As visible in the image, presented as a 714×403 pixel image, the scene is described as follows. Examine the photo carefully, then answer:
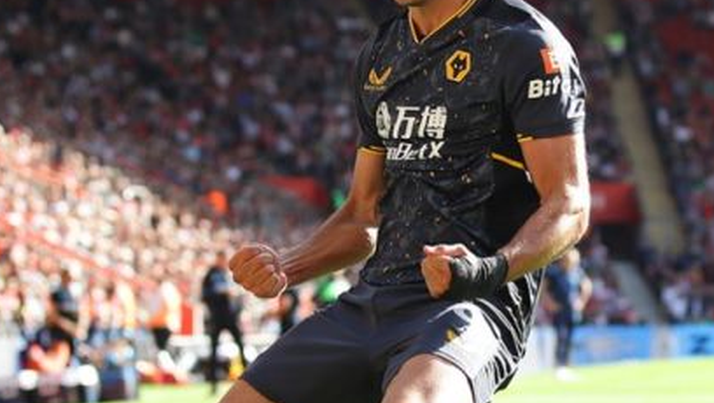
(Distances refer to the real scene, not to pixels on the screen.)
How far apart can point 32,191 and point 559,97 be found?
114 ft

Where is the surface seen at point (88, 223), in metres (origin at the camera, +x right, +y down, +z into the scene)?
(-5.19, 0.42, 40.74)

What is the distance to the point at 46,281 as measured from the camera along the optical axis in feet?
112

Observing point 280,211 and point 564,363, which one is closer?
point 564,363

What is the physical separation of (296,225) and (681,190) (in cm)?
1227

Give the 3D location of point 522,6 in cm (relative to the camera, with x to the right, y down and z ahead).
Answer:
(49, -58, 637)

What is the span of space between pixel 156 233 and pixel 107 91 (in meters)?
10.7

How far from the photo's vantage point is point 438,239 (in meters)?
6.16

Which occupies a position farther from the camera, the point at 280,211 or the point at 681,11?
the point at 681,11

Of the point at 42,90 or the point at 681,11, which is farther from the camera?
the point at 681,11

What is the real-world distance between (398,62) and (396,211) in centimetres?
45

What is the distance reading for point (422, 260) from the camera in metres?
5.87

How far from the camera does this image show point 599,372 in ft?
125

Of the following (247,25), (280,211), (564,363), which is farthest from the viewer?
(247,25)

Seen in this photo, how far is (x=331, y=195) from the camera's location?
52.2 m

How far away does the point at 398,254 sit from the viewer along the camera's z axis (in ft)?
20.4

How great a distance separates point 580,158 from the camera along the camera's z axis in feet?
19.9

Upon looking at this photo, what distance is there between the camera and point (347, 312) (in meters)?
6.21

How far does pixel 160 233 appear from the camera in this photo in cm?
4208

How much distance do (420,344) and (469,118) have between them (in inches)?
28.5

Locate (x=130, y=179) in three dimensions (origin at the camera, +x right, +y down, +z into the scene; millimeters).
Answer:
(-4839, -468, 45075)

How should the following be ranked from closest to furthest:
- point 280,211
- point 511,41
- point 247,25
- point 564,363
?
point 511,41, point 564,363, point 280,211, point 247,25

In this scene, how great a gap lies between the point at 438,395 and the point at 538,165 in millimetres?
784
